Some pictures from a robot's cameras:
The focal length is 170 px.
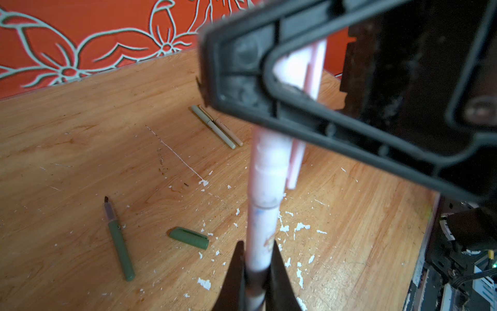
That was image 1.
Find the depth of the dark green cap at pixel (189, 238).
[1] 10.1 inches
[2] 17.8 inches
1
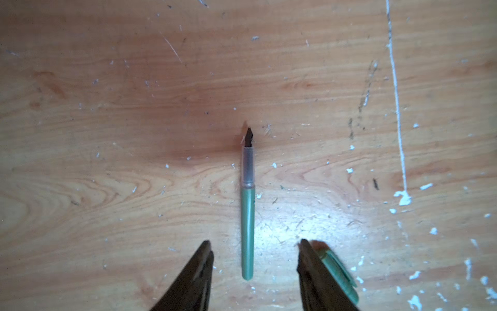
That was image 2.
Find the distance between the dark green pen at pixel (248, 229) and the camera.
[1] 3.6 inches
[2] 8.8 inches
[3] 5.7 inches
3
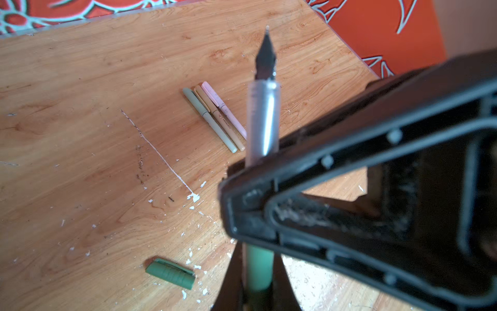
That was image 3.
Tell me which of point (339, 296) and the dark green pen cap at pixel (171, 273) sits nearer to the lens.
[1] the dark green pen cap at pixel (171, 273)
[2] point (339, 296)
1
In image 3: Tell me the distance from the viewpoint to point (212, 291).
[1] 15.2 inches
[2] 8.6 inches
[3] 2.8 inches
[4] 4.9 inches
2
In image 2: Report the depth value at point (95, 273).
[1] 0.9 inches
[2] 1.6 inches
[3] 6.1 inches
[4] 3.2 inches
3
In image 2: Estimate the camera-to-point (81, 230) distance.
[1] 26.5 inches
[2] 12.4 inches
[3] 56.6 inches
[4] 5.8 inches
4
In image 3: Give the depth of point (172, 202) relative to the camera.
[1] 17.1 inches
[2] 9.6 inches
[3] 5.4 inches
2
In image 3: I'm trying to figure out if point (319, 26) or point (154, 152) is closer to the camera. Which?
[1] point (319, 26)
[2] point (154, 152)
2
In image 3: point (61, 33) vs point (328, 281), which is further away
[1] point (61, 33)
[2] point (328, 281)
1
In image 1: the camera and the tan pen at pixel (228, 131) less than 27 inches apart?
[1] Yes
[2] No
1
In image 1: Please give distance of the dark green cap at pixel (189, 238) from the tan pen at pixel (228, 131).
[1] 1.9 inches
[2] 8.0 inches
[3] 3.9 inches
2
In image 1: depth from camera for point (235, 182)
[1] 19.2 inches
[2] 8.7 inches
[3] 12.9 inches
3
